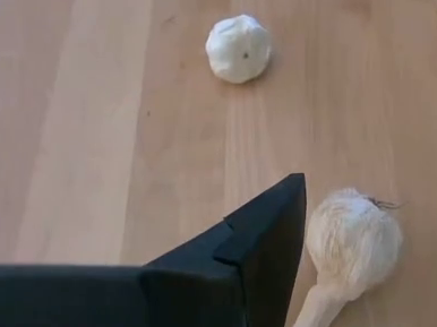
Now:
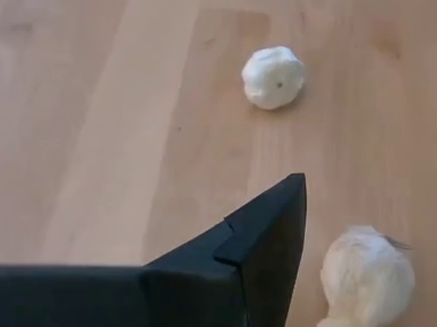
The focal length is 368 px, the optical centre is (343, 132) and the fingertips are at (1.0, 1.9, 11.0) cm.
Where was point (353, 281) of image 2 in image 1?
[337, 244]
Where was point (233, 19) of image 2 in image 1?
out of view
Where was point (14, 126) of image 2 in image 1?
out of view
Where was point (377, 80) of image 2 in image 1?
[349, 42]
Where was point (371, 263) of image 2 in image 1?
[354, 224]
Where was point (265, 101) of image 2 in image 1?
[233, 74]
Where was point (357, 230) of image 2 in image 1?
[338, 194]
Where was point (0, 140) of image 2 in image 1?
out of view
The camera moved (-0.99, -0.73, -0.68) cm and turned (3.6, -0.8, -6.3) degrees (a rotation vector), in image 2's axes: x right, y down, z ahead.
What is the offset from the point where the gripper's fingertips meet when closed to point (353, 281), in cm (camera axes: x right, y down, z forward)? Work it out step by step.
Match in image 1: (337, 244)
Lens distortion: small
Without the rotation = (337, 244) rotated by (-3.6, 0.8, 6.3) degrees = (328, 269)
Disparity in x = 328 − 353 = -25 px
Pixels from centre = 328 − 343 = -15 px
Depth = (focal length × move right − pixels from centre × move ahead) / disparity = (368 × (-0.99) − (-15) × (-0.68)) / (-25) = (-364.32 − 10.2) / (-25) = -374.52 / (-25) = 15.0 cm
Right of the camera = (x − centre x) × depth / focal length = (353 − 343) × 15.0 / 368 = 0.4 cm
Down from the camera = (y − centre y) × depth / focal length = (281 − 132) × 15.0 / 368 = 6.1 cm
From the fingertips = (right, down, depth) − fingertips = (0.4, 6.1, 15.0) − (1.0, 1.9, 11.0) = (-0.6, 4.2, 4.0) cm
Would the fingertips close on that exact spot? no
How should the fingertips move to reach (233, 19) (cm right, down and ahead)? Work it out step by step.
Match in image 1: out of view, so can't triangulate
Depth ≈ 24.8 cm
Right of the camera = (x − centre x) × depth / focal length = (233 − 343) × 24.8 / 368 = -7.4 cm
Down from the camera = (y − centre y) × depth / focal length = (19 − 132) × 24.8 / 368 = -7.6 cm
From the fingertips = (right, down, depth) − fingertips = (-7.4, -7.6, 24.8) − (1.0, 1.9, 11.0) = (-8.4, -9.5, 13.8) cm
Would the fingertips close on that exact spot? no
